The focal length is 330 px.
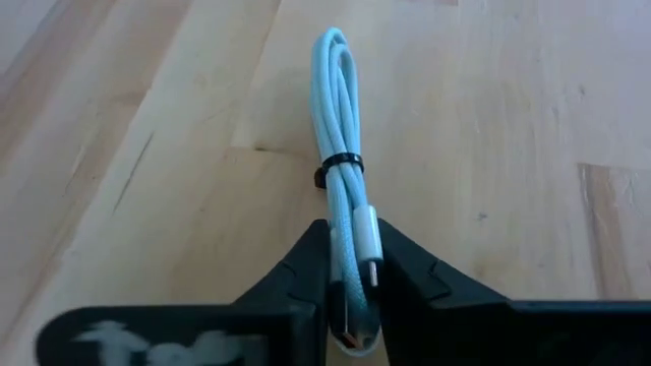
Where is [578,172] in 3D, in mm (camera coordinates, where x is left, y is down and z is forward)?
(-92, -4, 118)

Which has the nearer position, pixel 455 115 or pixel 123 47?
pixel 455 115

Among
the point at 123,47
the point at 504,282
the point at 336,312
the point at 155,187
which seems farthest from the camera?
the point at 123,47

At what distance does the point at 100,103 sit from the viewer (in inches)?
5.71

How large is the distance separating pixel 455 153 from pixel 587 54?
0.08 m

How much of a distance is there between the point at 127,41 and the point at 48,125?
5.4 cm

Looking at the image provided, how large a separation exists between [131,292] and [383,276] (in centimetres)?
8.3

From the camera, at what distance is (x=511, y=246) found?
0.356 ft

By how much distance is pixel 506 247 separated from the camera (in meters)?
0.11

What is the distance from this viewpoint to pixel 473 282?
0.07 meters

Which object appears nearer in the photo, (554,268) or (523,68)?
(554,268)

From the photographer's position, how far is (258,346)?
0.04m

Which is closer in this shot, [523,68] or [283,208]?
[283,208]

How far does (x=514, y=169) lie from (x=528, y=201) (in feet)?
0.04

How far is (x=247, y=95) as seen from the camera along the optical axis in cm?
14.3

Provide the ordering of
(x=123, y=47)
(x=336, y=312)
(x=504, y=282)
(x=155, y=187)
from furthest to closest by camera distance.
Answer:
(x=123, y=47), (x=155, y=187), (x=504, y=282), (x=336, y=312)

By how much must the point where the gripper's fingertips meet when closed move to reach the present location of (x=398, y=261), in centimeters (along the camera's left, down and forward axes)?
(-0.7, 0.0, -3.0)

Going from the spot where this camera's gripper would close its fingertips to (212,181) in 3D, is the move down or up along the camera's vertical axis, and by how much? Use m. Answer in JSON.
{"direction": "up", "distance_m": 0.019}

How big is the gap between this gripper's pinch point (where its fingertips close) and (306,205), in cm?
2.2

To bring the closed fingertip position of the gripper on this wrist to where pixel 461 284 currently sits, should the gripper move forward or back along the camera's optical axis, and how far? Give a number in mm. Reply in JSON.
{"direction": "back", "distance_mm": 42}

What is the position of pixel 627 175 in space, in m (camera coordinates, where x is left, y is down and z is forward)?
(-0.108, -0.002, 0.117)

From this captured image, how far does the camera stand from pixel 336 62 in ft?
0.38

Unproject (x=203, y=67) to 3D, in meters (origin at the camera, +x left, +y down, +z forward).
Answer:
(0.055, -0.052, 0.151)

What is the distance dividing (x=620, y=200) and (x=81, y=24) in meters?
0.25

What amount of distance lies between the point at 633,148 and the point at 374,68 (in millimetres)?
102

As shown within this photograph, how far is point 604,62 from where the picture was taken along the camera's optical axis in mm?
139

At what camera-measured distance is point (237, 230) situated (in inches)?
4.58
